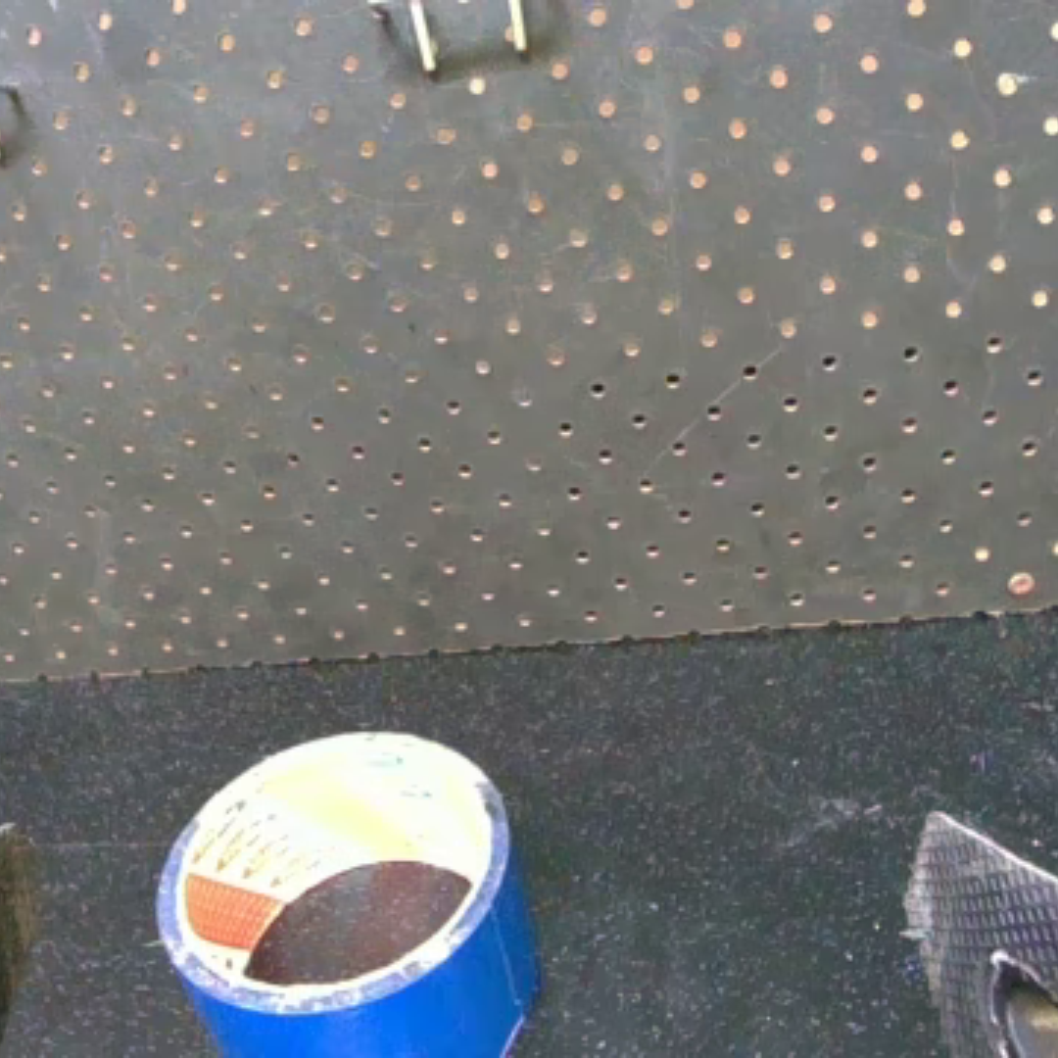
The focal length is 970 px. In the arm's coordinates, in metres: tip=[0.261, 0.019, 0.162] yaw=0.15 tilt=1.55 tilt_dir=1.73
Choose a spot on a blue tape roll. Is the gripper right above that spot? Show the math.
Blue tape roll: pixel (439, 1003)
Spot straight below the gripper: below the picture
Offset right in the picture: about -0.029 m
Offset up in the picture: about 0.063 m
Picture right, in the arm's axes = (cos(yaw), sin(yaw)) = (cos(0.15), sin(0.15)) = (0.989, 0.149)
Picture up, in the arm's axes = (-sin(yaw), cos(yaw)) = (-0.149, 0.989)
Move = offset right * picture right + offset up * picture up = -0.029 * (0.989, 0.149) + 0.063 * (-0.149, 0.989) = (-0.038, 0.058) m
Target = tip + move = (0.261, 0.019) + (-0.038, 0.058) = (0.223, 0.077) m
Length of the move = sqrt((-0.038)^2 + 0.058^2) = 0.069 m
Lined up (within 0.02 m)? 0.069 >= 0.02, so no
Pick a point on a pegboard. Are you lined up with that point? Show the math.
Pegboard: pixel (753, 312)
Spot straight below the gripper: below the picture
Offset right in the picture: about 0.083 m
Offset up in the picture: about 0.239 m
Picture right, in the arm's axes = (cos(yaw), sin(yaw)) = (cos(0.15), sin(0.15)) = (0.989, 0.149)
Picture up, in the arm's axes = (-sin(yaw), cos(yaw)) = (-0.149, 0.989)
Move = offset right * picture right + offset up * picture up = 0.083 * (0.989, 0.149) + 0.239 * (-0.149, 0.989) = (0.046, 0.249) m
Target = tip + move = (0.261, 0.019) + (0.046, 0.249) = (0.307, 0.268) m
Length of the move = sqrt(0.046^2 + 0.249^2) = 0.253 m
Lined up (within 0.02 m)? 0.253 >= 0.02, so no
